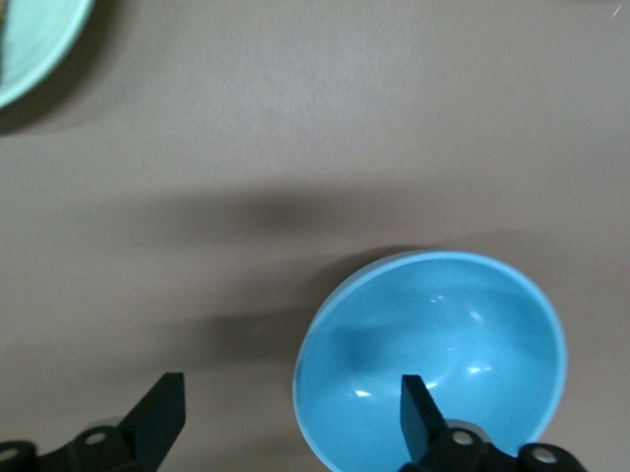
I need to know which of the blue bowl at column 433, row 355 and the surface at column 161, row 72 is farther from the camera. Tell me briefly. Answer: The blue bowl at column 433, row 355, I'd say.
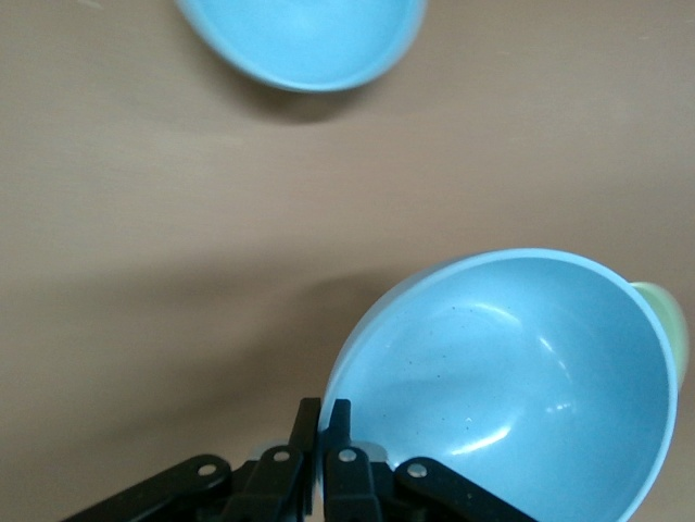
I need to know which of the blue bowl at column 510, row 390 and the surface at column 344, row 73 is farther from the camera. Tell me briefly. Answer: The surface at column 344, row 73, I'd say.
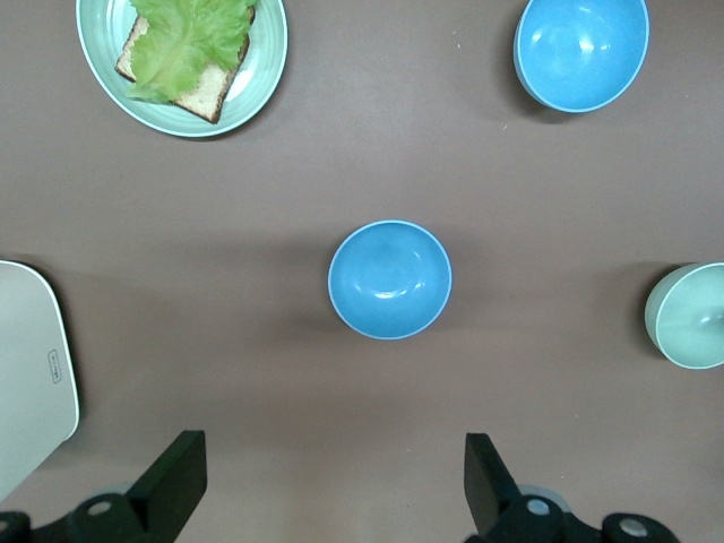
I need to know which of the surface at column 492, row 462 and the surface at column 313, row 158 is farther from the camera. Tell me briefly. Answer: The surface at column 313, row 158, I'd say.
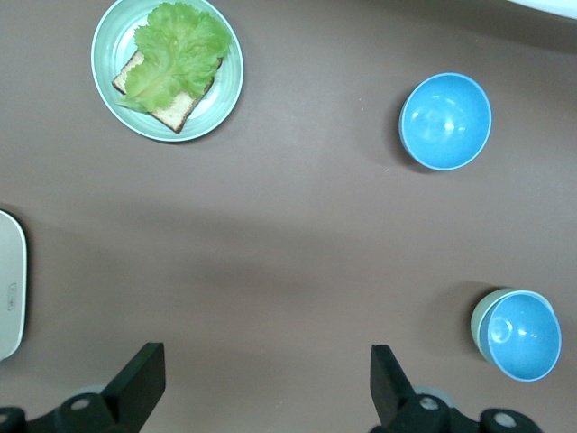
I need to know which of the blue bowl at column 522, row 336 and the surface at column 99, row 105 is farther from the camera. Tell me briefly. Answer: The blue bowl at column 522, row 336, I'd say.
